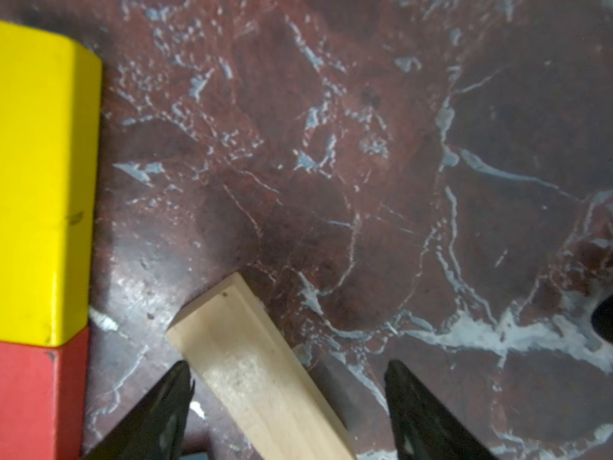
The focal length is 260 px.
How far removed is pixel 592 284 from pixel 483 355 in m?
0.057

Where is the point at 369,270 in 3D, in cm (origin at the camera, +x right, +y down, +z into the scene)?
(2.5, 1.5, 10.9)

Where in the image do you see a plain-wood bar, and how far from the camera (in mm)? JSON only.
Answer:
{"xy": [259, 370], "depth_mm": 94}

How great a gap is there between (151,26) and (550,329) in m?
0.200

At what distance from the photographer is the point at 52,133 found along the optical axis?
0.229 feet

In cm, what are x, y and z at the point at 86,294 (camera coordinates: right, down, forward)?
(-8.3, 2.3, 9.0)

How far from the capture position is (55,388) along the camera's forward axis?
83 mm

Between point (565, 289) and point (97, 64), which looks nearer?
point (97, 64)

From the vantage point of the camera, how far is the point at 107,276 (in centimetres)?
9.3

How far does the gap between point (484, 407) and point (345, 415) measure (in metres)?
0.068

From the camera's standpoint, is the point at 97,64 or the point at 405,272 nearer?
the point at 97,64

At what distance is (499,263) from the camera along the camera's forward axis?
4.65 inches

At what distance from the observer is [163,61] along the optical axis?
0.276ft

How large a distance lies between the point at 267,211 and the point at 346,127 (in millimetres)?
42

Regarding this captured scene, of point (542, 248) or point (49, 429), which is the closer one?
point (49, 429)

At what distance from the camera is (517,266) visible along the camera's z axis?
12.0cm

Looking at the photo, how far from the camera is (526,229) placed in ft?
0.384

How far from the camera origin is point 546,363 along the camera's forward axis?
132 mm
